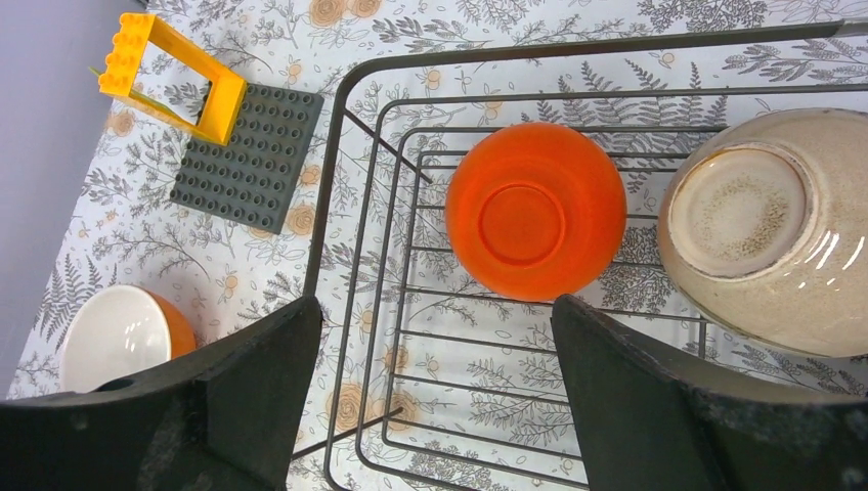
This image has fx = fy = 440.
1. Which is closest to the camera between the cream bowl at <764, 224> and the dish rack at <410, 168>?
cream bowl
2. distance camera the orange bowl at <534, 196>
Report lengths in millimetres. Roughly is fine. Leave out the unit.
231
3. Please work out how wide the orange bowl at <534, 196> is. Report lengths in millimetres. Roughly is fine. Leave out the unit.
101
